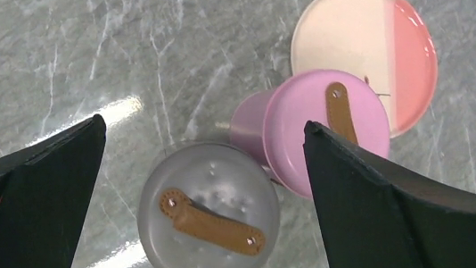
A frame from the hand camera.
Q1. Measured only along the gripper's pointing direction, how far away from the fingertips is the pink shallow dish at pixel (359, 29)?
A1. The approach-axis offset between the TCP and the pink shallow dish at pixel (359, 29) is 27.4 cm.

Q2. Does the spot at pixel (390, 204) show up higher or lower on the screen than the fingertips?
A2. The spot at pixel (390, 204) is lower in the image.

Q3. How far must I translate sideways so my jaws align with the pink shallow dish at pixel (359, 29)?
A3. The lateral shift required before the jaws line up with the pink shallow dish at pixel (359, 29) is 19.3 cm to the right.

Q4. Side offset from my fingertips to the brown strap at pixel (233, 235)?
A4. Taken left-right from the claw, the brown strap at pixel (233, 235) is located 1.7 cm to the right.

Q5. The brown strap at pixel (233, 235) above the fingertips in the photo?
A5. No.

